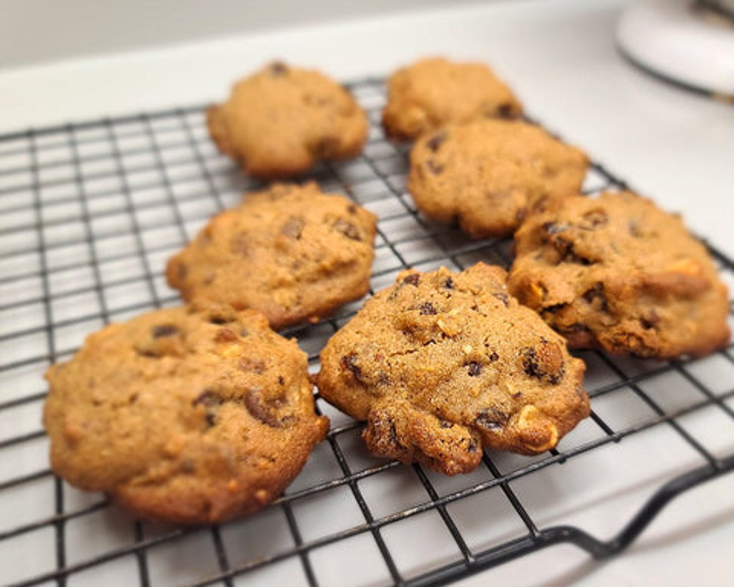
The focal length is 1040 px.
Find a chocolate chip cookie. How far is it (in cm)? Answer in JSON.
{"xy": [182, 413], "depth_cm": 25.7}
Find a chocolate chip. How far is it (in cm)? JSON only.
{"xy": [543, 361], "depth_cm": 27.9}
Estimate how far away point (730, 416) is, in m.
0.291
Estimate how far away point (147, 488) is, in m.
0.255
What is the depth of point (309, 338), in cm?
31.9
